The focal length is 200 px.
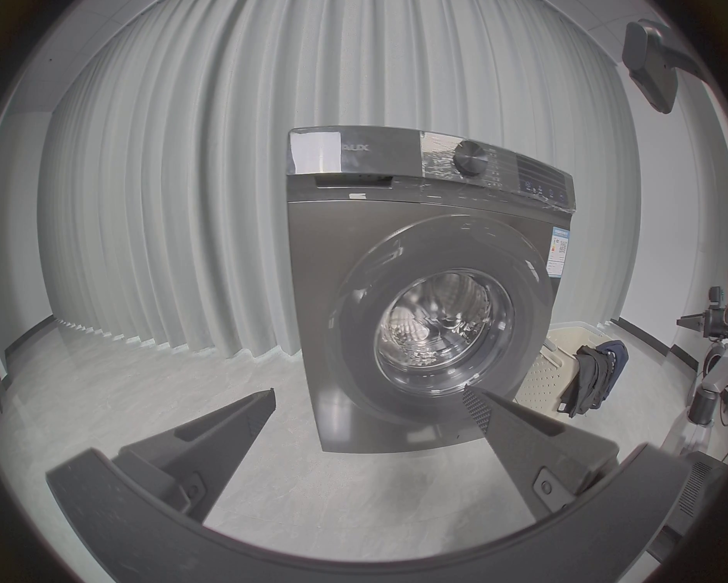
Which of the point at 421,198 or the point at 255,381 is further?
the point at 255,381

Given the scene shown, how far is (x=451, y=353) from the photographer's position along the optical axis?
49.0cm

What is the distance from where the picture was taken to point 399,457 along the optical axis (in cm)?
52.5

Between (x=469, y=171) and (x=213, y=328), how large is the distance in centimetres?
119.0

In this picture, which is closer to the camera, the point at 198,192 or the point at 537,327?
the point at 537,327

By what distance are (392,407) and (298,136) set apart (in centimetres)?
54.3

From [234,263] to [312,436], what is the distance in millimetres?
774

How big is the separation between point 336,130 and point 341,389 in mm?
462

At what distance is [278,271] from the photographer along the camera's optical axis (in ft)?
2.76

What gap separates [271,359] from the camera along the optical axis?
970mm

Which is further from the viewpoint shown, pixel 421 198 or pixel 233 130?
pixel 233 130

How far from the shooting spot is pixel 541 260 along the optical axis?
0.29 metres

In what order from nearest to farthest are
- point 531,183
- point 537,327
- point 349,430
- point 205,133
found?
point 531,183 < point 537,327 < point 349,430 < point 205,133

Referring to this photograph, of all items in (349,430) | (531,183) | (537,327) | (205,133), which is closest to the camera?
(531,183)

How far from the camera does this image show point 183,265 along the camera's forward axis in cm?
80.4

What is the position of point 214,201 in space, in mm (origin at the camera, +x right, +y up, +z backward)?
(-680, 407, -735)

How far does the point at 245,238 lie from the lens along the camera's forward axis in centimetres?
80.8

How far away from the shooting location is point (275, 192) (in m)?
0.74

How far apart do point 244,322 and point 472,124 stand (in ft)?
4.78

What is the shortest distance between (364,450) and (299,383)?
1.425 feet

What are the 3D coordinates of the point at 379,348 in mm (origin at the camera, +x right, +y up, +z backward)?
(30, -110, -379)

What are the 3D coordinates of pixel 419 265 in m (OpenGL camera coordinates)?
(0.088, 0.042, -0.309)

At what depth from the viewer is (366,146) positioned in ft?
0.86
